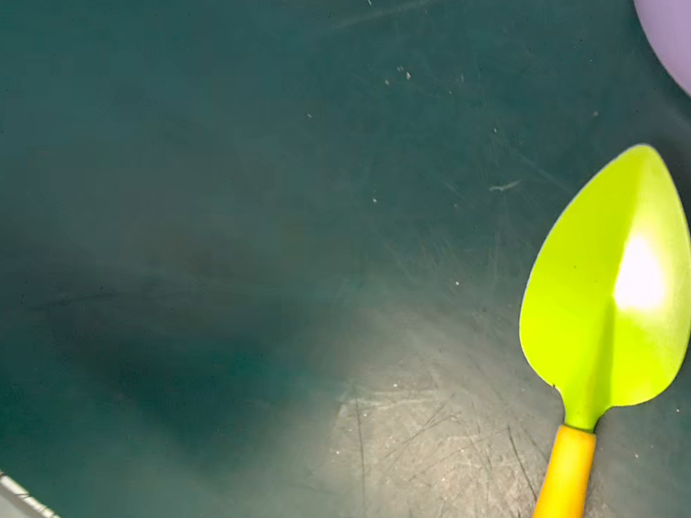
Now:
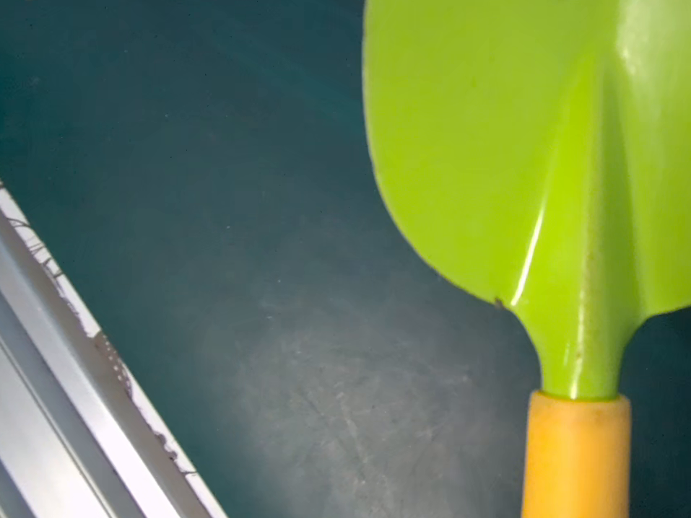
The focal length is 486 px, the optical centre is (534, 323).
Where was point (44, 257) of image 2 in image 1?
[49, 514]
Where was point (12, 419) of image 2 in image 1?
out of view
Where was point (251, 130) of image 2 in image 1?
[140, 385]
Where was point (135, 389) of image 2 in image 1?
out of view
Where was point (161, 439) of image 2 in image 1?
out of view
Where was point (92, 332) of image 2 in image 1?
out of view
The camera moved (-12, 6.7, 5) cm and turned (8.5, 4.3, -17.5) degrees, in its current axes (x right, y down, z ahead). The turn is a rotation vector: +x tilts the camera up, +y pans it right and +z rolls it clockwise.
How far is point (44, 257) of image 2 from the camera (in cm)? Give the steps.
In image 1: (49, 514)
Lens distortion: small, but non-square pixels can throw off triangulation
Depth by eye ≈ 17.7 cm
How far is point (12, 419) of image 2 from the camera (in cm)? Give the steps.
In image 1: out of view, so can't triangulate
Depth by eye ≈ 16.9 cm
